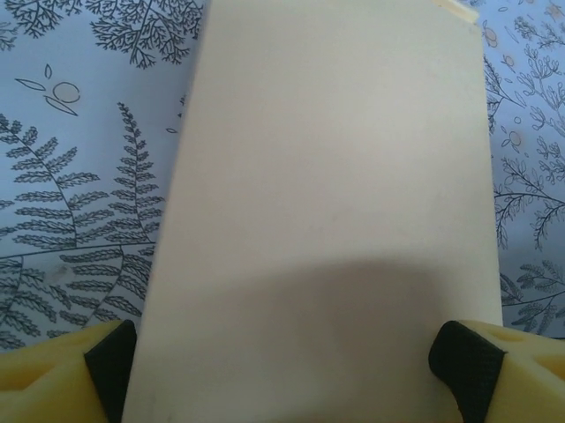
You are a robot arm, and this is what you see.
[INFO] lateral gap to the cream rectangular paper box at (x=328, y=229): Right by 10 mm
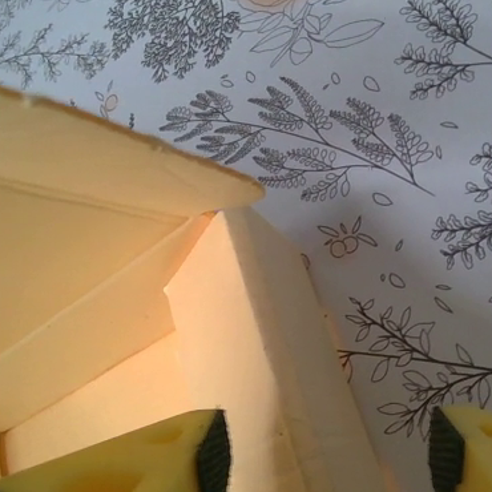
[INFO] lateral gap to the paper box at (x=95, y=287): Left by 55 mm
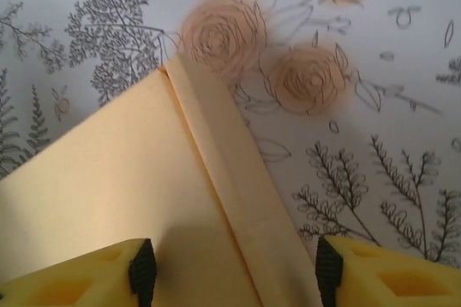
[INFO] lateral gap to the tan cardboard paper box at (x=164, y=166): Left by 21 mm
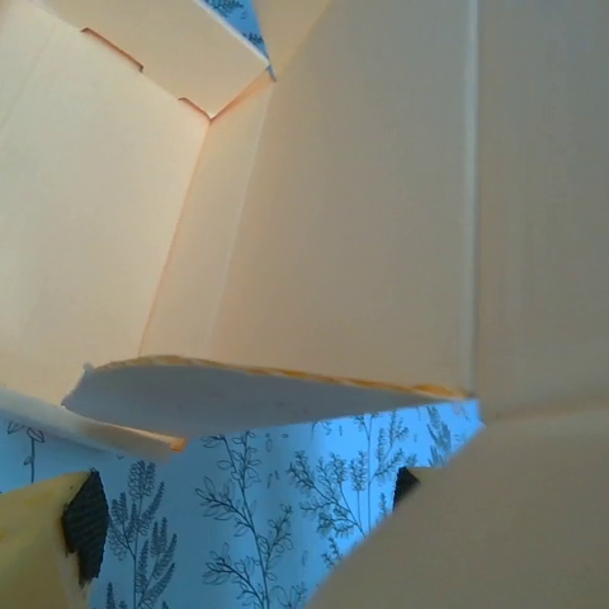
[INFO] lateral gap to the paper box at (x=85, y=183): Left by 59 mm
